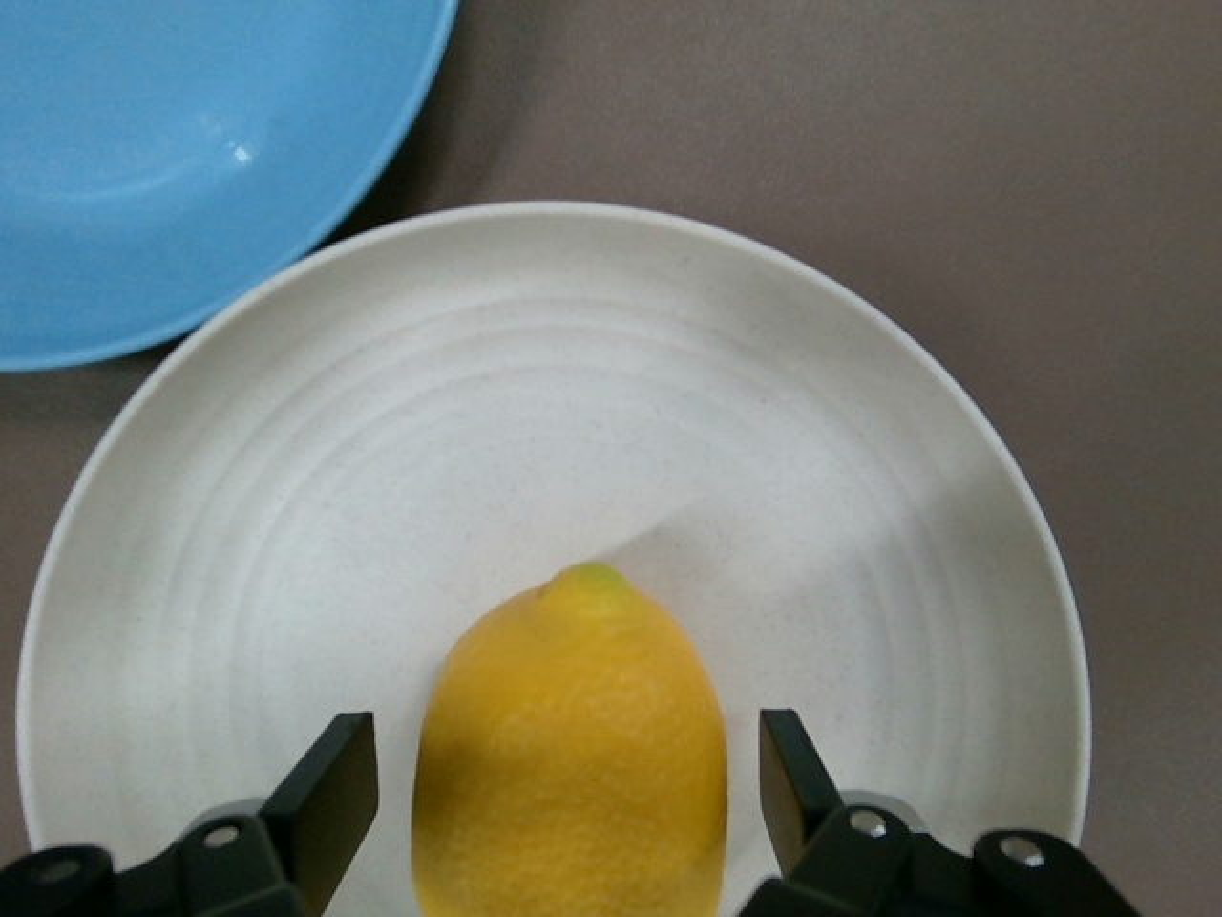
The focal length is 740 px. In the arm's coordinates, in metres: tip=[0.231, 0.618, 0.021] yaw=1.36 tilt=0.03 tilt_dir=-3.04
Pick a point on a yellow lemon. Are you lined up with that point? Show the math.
Yellow lemon: at (569, 768)
Where the gripper would land: (567, 730)
Error right in the picture ~ 0.003 m
Error up in the picture ~ 0.012 m (as if seen from straight overhead; perspective puts the point's pixel below the landing spot)
Picture right, in the arm's axes = (cos(yaw), sin(yaw)) = (cos(1.36), sin(1.36)) = (0.209, 0.978)
Picture up, in the arm's axes = (-sin(yaw), cos(yaw)) = (-0.978, 0.209)
Move = error right * picture right + error up * picture up = 0.003 * (0.209, 0.978) + 0.012 * (-0.978, 0.209) = (-0.011, 0.005) m
New position = tip + move = (0.231, 0.618) + (-0.011, 0.005) = (0.220, 0.623) m
Distance to move = sqrt((-0.011)**2 + 0.005**2) = 0.012 m
Lined up (within 0.02 m)? 0.012 < 0.02, so yes
